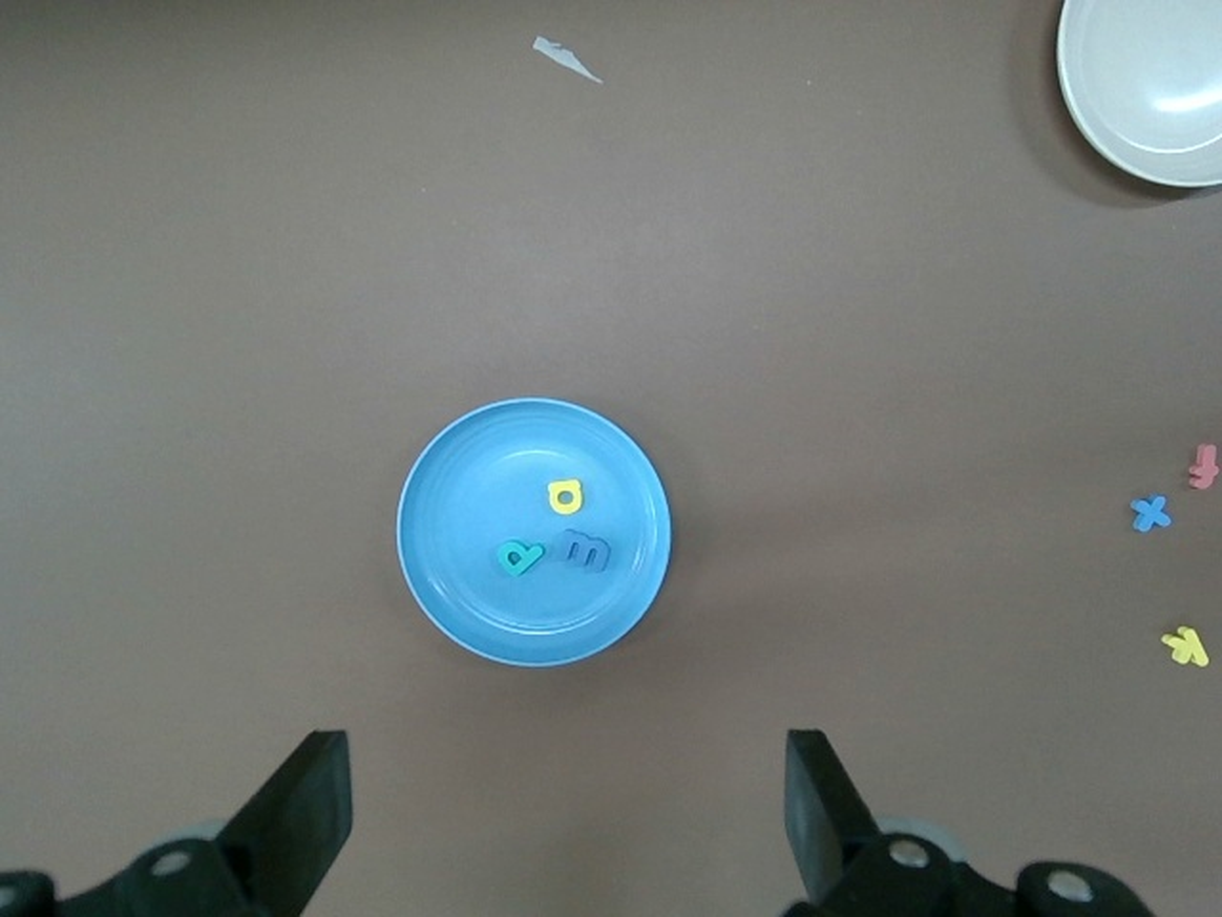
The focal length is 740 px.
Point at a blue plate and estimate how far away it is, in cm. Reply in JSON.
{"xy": [531, 507], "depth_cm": 55.1}
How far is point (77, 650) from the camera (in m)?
0.566
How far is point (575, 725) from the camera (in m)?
0.576
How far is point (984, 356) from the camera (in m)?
0.544
